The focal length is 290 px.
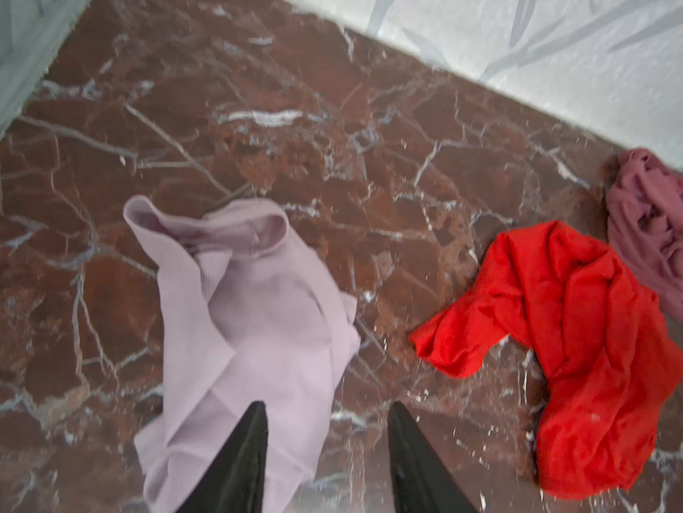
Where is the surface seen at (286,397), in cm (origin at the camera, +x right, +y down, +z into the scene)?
(-3.9, 9.3, 20.3)

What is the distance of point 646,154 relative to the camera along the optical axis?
486 millimetres

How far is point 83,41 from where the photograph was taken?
0.978 feet

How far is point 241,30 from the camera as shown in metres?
0.36

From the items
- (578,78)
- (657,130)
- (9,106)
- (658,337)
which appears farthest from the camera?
(657,130)

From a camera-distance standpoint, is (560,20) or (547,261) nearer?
(547,261)

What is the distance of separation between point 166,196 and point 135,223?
0.07 metres

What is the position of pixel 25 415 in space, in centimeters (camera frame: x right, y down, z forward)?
(-23.9, 11.2, 20.8)

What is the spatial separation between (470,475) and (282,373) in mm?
231

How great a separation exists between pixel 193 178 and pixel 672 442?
653mm

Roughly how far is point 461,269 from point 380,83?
0.26m

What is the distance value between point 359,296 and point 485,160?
0.28m

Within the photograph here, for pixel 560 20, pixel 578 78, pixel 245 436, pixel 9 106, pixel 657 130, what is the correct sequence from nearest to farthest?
pixel 245 436
pixel 9 106
pixel 560 20
pixel 578 78
pixel 657 130

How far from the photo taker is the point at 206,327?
0.603 feet

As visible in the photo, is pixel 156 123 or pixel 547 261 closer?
pixel 156 123

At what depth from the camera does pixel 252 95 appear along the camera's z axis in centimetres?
34.1

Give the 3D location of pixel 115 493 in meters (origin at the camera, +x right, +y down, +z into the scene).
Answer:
(-0.171, 0.168, 0.212)

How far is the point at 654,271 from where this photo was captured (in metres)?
0.42

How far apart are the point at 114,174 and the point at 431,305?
0.35 m

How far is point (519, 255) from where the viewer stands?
358 mm

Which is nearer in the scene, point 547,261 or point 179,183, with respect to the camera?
point 179,183

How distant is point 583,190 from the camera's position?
47.1 cm

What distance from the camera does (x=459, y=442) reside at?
30.1cm
